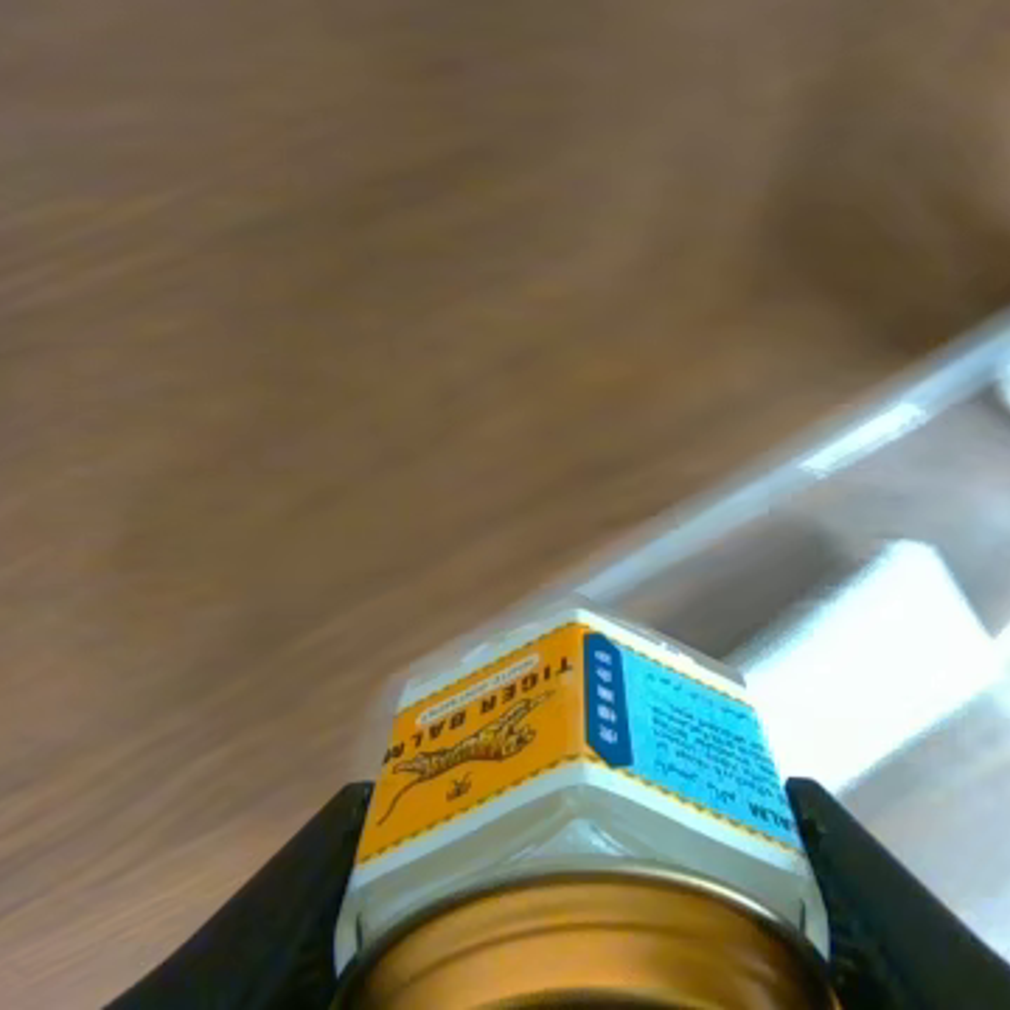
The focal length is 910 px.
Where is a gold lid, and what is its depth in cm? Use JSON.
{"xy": [584, 938], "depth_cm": 6.6}
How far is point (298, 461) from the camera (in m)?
0.292
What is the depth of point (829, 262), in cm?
32.0
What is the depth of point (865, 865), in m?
0.073
